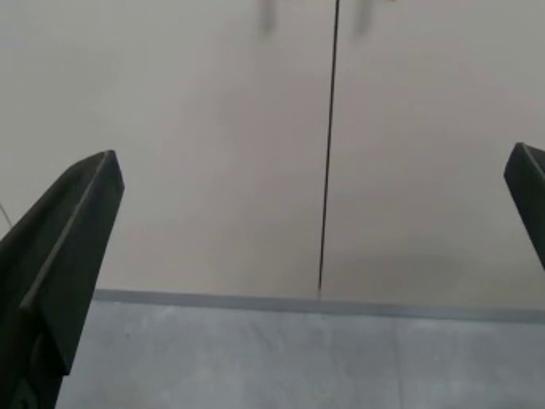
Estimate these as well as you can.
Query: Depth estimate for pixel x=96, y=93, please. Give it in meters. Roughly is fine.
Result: 0.49 m.
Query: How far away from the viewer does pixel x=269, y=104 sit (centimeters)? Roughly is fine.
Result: 49 cm.
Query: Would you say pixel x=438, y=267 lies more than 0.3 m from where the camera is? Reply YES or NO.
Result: YES.
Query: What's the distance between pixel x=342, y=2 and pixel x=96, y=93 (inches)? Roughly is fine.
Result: 10 in.
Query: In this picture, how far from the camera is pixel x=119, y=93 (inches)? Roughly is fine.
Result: 19 in.
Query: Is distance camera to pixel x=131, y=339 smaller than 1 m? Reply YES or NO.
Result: YES.
